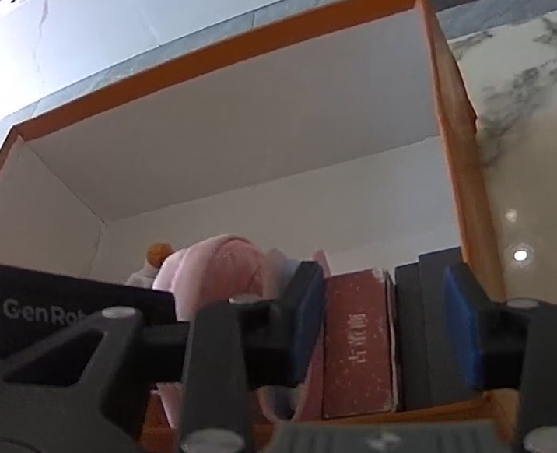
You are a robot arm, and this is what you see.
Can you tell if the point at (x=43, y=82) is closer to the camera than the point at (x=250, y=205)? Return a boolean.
False
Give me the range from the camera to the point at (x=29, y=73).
164.6 centimetres
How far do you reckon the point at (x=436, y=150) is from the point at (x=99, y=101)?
21.2 centimetres
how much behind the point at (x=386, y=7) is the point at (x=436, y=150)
6.7 centimetres
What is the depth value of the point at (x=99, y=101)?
35.0 centimetres
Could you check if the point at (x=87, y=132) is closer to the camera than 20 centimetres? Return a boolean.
False
